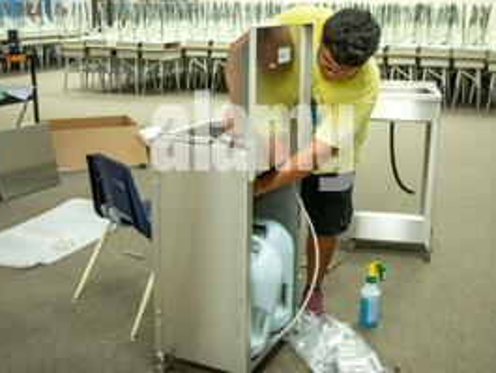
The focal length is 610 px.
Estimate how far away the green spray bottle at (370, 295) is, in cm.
236.3
